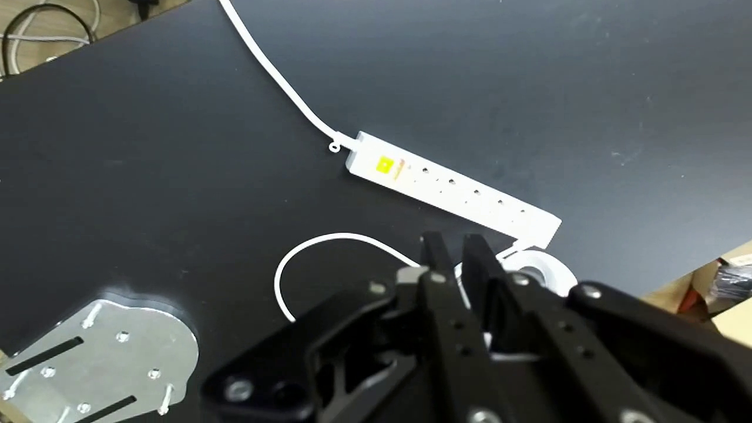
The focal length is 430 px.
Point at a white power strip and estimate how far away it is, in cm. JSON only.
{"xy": [379, 162], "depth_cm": 54.1}
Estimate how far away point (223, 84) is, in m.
0.494
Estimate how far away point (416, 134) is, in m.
0.568
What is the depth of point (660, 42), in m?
0.604
